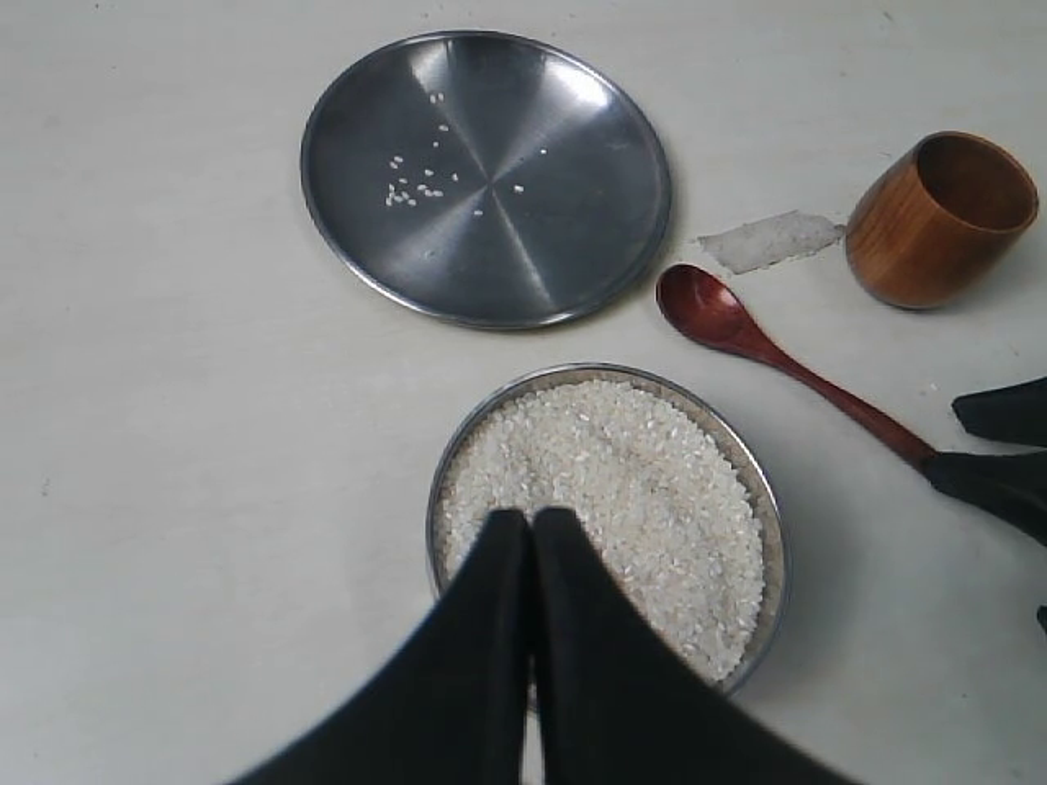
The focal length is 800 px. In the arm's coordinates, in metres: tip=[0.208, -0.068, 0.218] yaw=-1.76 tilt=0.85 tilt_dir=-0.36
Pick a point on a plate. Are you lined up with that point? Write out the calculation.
Plate: pixel (485, 179)
Going straight down, the gripper lands at: (408, 693)
Error right in the picture ≈ 0.024 m
Error up in the picture ≈ 0.265 m
Picture right, in the arm's axes = (cos(yaw), sin(yaw)) = (cos(-1.76), sin(-1.76)) = (-0.188, -0.982)
Picture up, in the arm's axes = (-sin(yaw), cos(yaw)) = (0.982, -0.188)
Move = error right · picture right + error up · picture up = 0.024 · (-0.188, -0.982) + 0.265 · (0.982, -0.188) = (0.256, -0.073) m
Goal = tip + move = (0.208, -0.068) + (0.256, -0.073) = (0.464, -0.141) m
Distance to move = √(0.256² + (-0.073)²) = 0.266 m
Lined up (within 0.02 m)? 0.266 ≥ 0.02, so no
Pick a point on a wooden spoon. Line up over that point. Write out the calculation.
Wooden spoon: pixel (699, 306)
Going straight down, the gripper lands at: (408, 693)
Error right in the picture ≈ 0.141 m
Error up in the picture ≈ 0.194 m
Picture right, in the arm's axes = (cos(yaw), sin(yaw)) = (cos(-1.76), sin(-1.76)) = (-0.188, -0.982)
Picture up, in the arm's axes = (-sin(yaw), cos(yaw)) = (0.982, -0.188)
Move = error right · picture right + error up · picture up = 0.141 · (-0.188, -0.982) + 0.194 · (0.982, -0.188) = (0.164, -0.175) m
Goal = tip + move = (0.208, -0.068) + (0.164, -0.175) = (0.372, -0.243) m
Distance to move = √(0.164² + (-0.175)²) = 0.240 m
Lined up before the move (within 0.02 m)? 0.240 ≥ 0.02, so no
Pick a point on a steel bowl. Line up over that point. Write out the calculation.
Steel bowl: pixel (565, 375)
Going straight down, the gripper lands at: (408, 693)
Error right in the picture ≈ 0.051 m
Error up in the picture ≈ 0.118 m
Picture right, in the arm's axes = (cos(yaw), sin(yaw)) = (cos(-1.76), sin(-1.76)) = (-0.188, -0.982)
Picture up, in the arm's axes = (-sin(yaw), cos(yaw)) = (0.982, -0.188)
Move = error right · picture right + error up · picture up = 0.051 · (-0.188, -0.982) + 0.118 · (0.982, -0.188) = (0.106, -0.072) m
Goal = tip + move = (0.208, -0.068) + (0.106, -0.072) = (0.314, -0.140) m
Distance to move = √(0.106² + (-0.072)²) = 0.128 m
Lined up before the move (within 0.02 m)? 0.128 ≥ 0.02, so no
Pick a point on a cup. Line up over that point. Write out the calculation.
Cup: pixel (943, 213)
Going straight down, the gripper lands at: (408, 693)
Error right in the picture ≈ 0.237 m
Error up in the picture ≈ 0.215 m
Picture right, in the arm's axes = (cos(yaw), sin(yaw)) = (cos(-1.76), sin(-1.76)) = (-0.188, -0.982)
Picture up, in the arm's axes = (-sin(yaw), cos(yaw)) = (0.982, -0.188)
Move = error right · picture right + error up · picture up = 0.237 · (-0.188, -0.982) + 0.215 · (0.982, -0.188) = (0.167, -0.273) m
Goal = tip + move = (0.208, -0.068) + (0.167, -0.273) = (0.375, -0.341) m
Distance to move = √(0.167² + (-0.273)²) = 0.320 m
Lined up before the move (within 0.02 m)? 0.320 ≥ 0.02, so no
